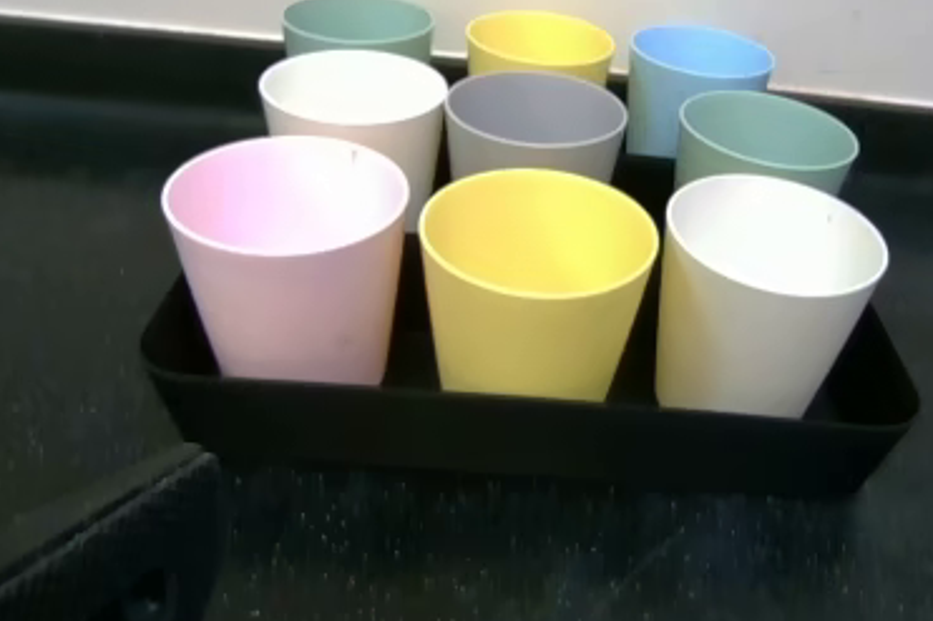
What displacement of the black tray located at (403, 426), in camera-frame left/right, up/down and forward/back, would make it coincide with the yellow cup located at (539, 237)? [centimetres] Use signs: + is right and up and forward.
[4.3, 6.1, 2.5]

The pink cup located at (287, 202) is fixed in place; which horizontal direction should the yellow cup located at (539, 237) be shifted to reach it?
left

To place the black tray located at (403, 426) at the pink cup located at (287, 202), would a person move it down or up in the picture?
up

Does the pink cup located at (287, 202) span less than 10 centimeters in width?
Yes

